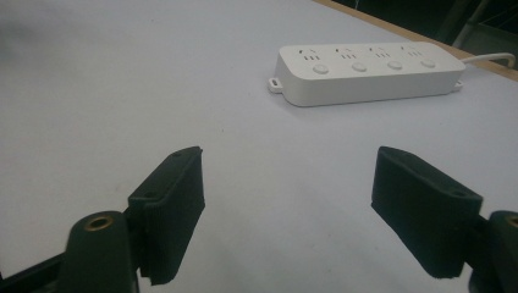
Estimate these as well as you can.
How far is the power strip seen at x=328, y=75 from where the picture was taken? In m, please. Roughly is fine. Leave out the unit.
0.24
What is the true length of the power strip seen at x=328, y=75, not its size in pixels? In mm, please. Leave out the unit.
197
